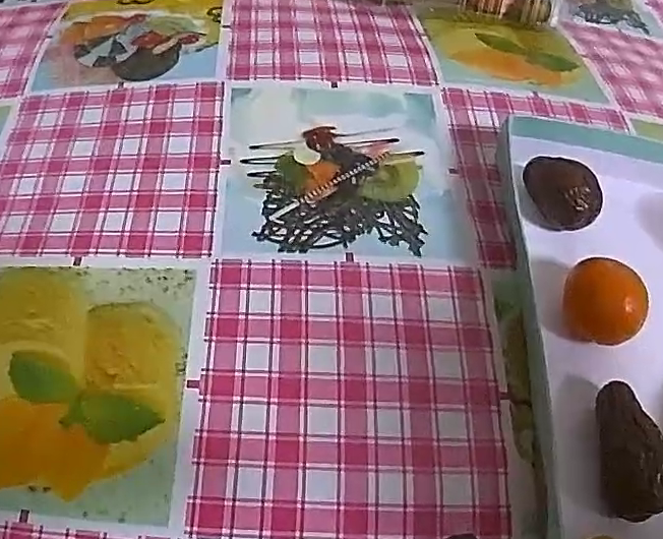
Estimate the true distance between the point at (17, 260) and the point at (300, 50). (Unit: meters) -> 0.209
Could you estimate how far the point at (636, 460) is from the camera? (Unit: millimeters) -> 204
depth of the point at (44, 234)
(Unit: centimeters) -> 27.6
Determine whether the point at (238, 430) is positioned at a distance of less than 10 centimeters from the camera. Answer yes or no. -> no
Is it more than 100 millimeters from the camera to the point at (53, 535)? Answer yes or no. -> yes
